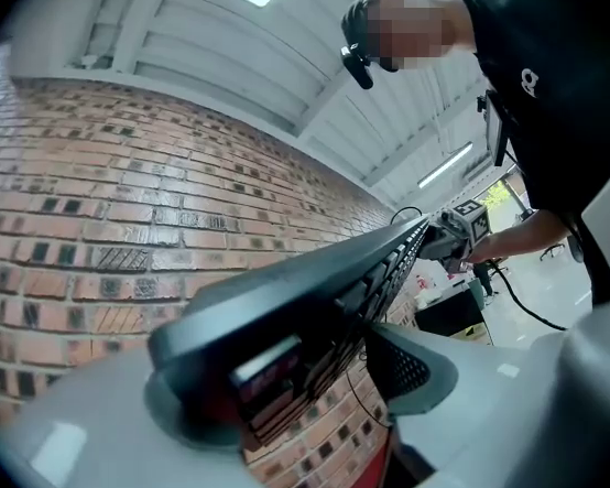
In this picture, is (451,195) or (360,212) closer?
(360,212)

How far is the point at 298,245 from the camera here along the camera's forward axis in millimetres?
632

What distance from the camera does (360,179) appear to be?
103.74 inches

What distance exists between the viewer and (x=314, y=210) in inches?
33.78

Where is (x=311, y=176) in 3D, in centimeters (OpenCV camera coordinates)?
(4.1, -46.6, 110.5)

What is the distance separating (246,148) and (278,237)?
557 mm

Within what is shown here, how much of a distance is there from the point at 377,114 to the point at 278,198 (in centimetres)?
189.9

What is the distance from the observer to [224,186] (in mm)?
545

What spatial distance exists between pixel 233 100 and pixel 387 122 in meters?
1.82

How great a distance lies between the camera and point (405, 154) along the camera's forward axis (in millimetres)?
2171

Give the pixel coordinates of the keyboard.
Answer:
(322, 286)

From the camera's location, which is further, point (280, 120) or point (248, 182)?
point (280, 120)

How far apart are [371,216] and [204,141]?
4.866 feet

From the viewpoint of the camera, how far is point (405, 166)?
8.698 ft

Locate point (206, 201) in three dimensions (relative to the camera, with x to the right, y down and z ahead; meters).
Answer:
(-0.304, -0.133, 0.466)

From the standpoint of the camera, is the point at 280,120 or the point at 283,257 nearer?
the point at 283,257

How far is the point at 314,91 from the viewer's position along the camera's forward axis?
4.149ft

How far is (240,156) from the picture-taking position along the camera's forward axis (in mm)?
704
